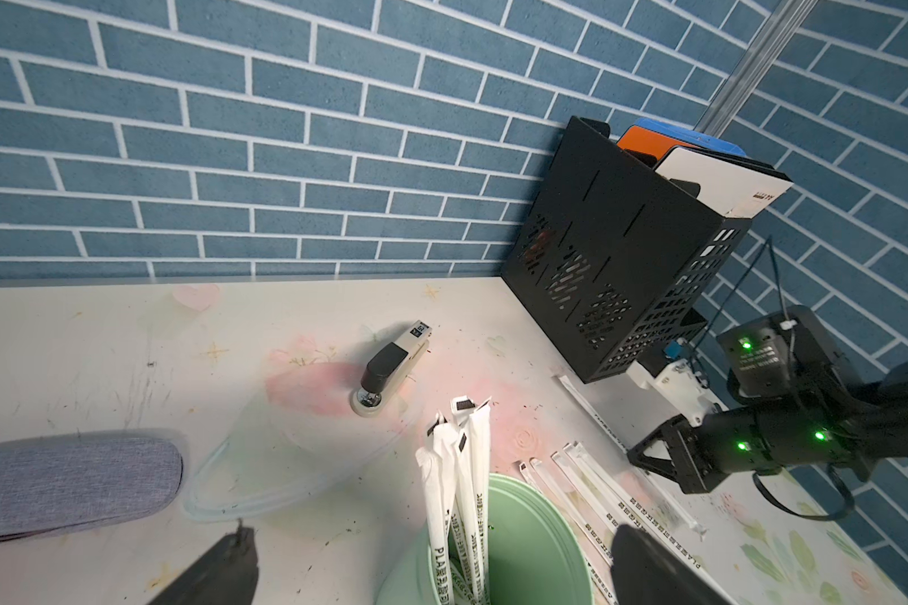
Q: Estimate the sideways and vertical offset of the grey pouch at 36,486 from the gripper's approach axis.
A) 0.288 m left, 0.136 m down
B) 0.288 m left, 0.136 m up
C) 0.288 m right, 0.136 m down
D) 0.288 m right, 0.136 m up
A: A
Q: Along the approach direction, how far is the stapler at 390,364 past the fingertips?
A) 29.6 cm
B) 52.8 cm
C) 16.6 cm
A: A
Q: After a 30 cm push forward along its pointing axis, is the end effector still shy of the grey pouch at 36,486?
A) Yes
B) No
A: B
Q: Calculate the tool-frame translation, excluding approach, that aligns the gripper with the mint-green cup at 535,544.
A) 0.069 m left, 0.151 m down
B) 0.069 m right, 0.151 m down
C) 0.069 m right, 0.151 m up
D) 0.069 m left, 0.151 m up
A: B
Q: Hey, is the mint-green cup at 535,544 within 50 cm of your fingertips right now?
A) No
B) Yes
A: B
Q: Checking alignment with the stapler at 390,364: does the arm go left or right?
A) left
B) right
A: A
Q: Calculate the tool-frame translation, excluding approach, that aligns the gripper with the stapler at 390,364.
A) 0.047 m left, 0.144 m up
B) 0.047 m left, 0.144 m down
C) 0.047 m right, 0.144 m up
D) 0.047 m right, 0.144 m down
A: B
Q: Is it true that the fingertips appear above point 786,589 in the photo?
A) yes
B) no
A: A
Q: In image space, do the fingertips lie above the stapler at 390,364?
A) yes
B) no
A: B
